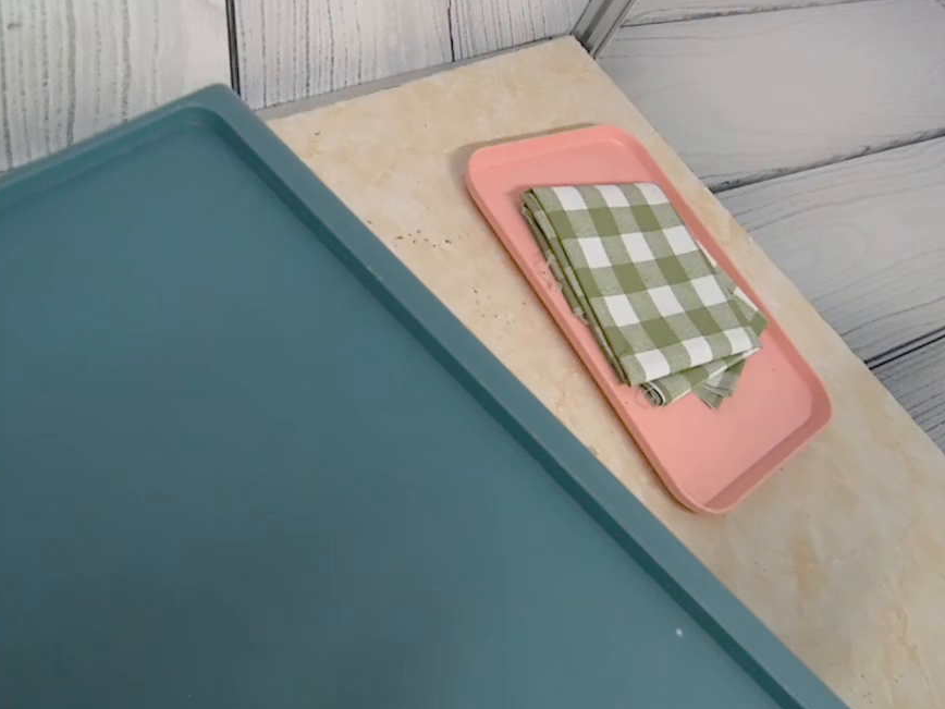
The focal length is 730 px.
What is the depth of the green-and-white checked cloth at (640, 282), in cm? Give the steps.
Real size: about 19.1 cm
Edges: (563, 186), (728, 391)
Size in pixels = sqrt((728 - 563)^2 + (391 - 186)^2) = 263 px
Depth = focal length * real size / size in pixels = 730 * 19.1 / 263 = 53.0 cm
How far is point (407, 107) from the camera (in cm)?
56.3
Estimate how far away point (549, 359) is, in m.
0.496
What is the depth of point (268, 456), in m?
0.139
